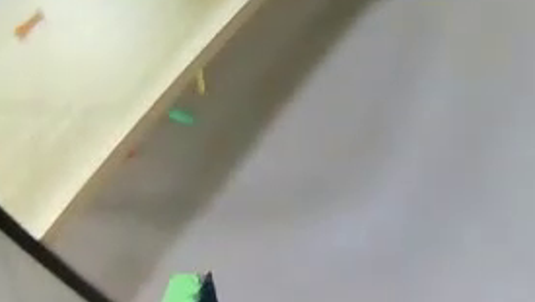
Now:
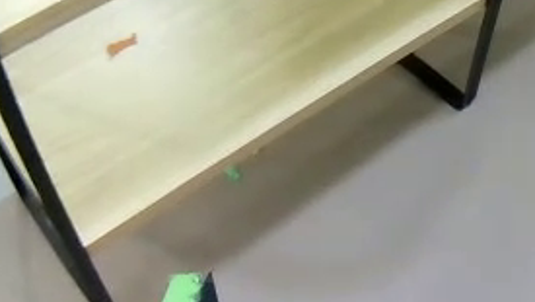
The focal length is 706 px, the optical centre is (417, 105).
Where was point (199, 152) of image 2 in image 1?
[128, 107]
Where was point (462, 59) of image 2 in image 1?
out of view
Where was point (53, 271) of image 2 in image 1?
[38, 273]
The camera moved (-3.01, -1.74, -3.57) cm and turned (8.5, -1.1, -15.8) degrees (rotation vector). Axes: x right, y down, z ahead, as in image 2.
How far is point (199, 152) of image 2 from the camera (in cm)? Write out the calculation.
In image 1: (128, 107)
Lens distortion: too large to triangulate
Depth ≈ 46.4 cm
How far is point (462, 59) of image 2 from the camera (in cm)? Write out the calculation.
In image 1: out of view, so can't triangulate
Depth ≈ 77.9 cm
